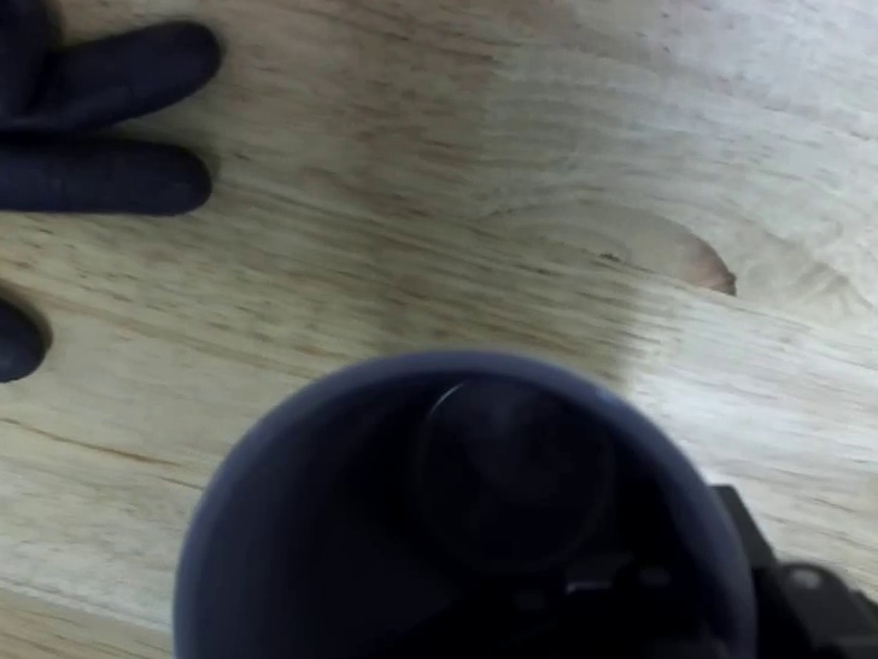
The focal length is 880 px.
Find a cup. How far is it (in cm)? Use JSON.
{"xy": [351, 529], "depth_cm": 20.9}
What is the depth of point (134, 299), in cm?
25.9
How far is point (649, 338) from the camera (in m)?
0.258
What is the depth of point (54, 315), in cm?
26.0
